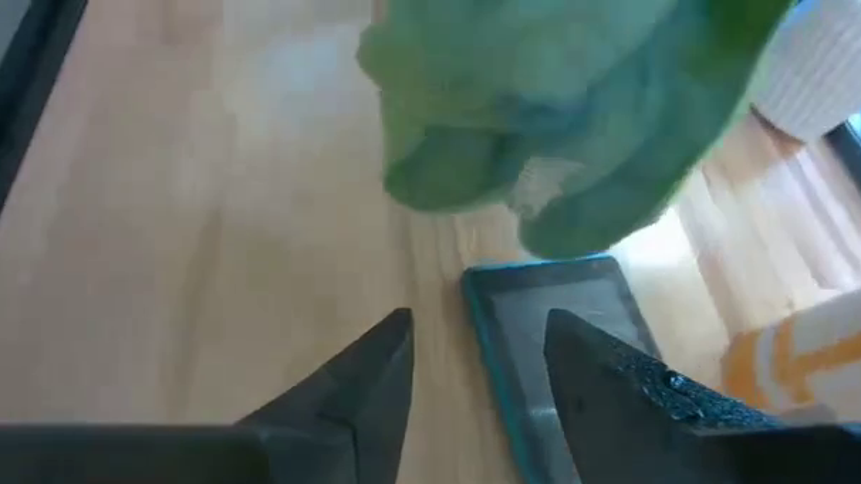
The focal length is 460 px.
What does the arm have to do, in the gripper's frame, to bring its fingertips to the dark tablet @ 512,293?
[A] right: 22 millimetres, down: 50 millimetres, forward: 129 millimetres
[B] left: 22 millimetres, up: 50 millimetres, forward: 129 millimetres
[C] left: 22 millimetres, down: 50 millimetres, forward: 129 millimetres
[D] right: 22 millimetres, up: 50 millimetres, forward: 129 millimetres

[A] right: 22 millimetres, down: 50 millimetres, forward: 129 millimetres

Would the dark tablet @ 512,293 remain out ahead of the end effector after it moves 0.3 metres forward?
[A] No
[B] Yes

[A] No

